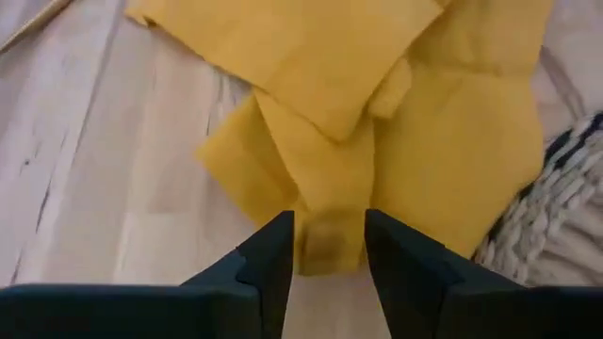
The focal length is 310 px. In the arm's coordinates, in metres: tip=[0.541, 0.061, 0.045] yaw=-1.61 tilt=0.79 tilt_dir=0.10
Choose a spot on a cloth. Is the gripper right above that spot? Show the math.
Cloth: pixel (306, 156)
Where the gripper would land: (333, 231)
Gap right in the image ≈ -0.010 m
Gap up in the image ≈ 0.032 m
Image right, in the arm's axes = (cos(yaw), sin(yaw)) = (cos(-1.61), sin(-1.61)) = (-0.039, -0.999)
Image up, in the arm's axes = (-sin(yaw), cos(yaw)) = (0.999, -0.039)
Move = gap right × image right + gap up × image up = -0.010 × (-0.039, -0.999) + 0.032 × (0.999, -0.039) = (0.032, 0.009) m
Target = tip + move = (0.541, 0.061) + (0.032, 0.009) = (0.573, 0.070) m
Distance to move = √(0.032² + 0.009²) = 0.033 m
Lined up (within 0.02 m)? 0.033 ≥ 0.02, so no
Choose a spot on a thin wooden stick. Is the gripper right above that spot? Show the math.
Thin wooden stick: pixel (39, 20)
Where the gripper would land: (333, 231)
Gap right in the image ≈ -0.222 m
Gap up in the image ≈ 0.177 m
Image right, in the arm's axes = (cos(yaw), sin(yaw)) = (cos(-1.61), sin(-1.61)) = (-0.039, -0.999)
Image up, in the arm's axes = (-sin(yaw), cos(yaw)) = (0.999, -0.039)
Move = gap right × image right + gap up × image up = -0.222 × (-0.039, -0.999) + 0.177 × (0.999, -0.039) = (0.185, 0.215) m
Target = tip + move = (0.541, 0.061) + (0.185, 0.215) = (0.726, 0.276) m
Distance to move = √(0.185² + 0.215²) = 0.284 m
Lined up (within 0.02 m)? 0.284 ≥ 0.02, so no
